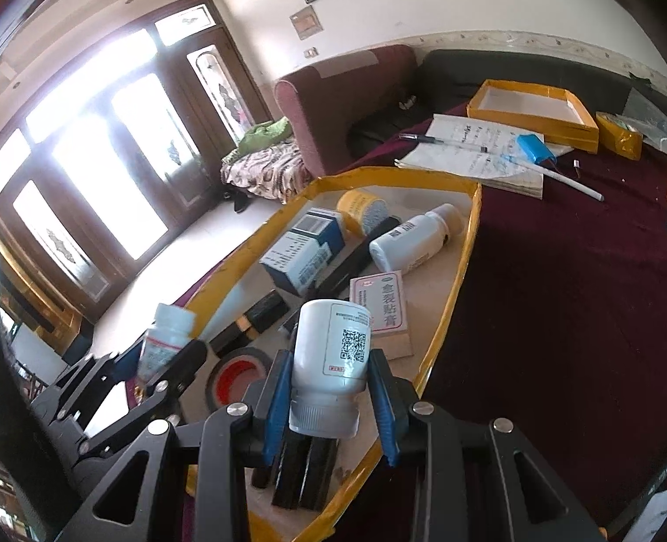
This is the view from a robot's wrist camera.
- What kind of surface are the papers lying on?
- They are lying on a table covered with a dark maroon cloth.
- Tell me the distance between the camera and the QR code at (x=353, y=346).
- Approximately 0.106 m
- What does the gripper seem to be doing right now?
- It seems to be picking up a white bottle from a yellow-edged box of assorted items, or putting it in.
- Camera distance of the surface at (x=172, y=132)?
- Approximately 2.212 m
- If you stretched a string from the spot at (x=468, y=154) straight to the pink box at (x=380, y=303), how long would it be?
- Approximately 0.273 m
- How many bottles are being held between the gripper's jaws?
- One bottle is held between the jaws.
